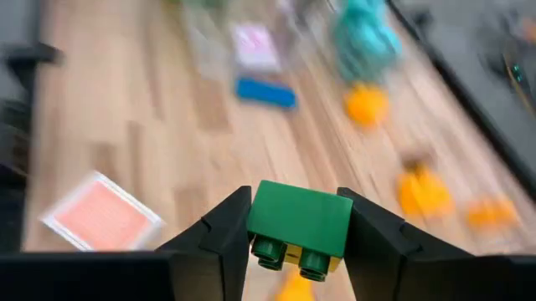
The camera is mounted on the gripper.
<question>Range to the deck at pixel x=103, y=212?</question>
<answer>Roughly 10.9 in.</answer>
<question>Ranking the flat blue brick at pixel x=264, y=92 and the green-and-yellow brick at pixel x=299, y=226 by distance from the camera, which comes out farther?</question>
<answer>The flat blue brick.</answer>
